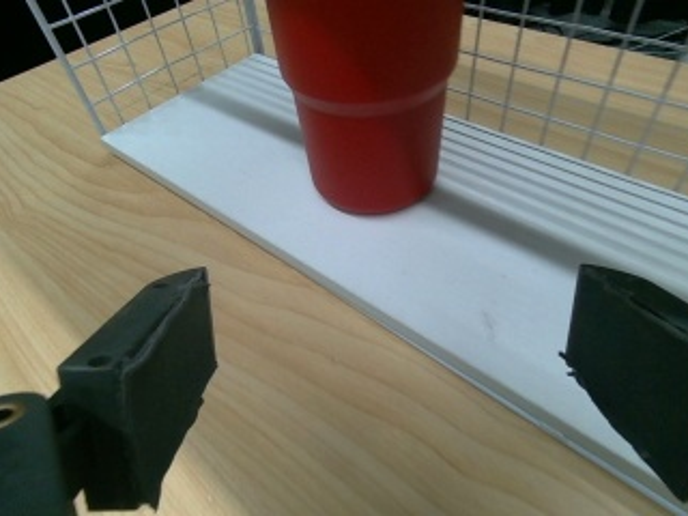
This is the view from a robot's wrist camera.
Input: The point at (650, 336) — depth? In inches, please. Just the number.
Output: 2.9
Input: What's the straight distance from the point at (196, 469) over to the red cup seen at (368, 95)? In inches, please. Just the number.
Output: 6.6
